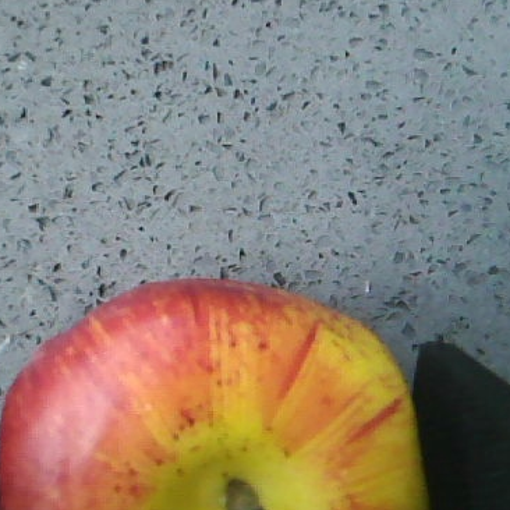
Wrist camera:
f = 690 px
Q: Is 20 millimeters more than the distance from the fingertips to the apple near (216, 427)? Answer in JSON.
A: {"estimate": false}
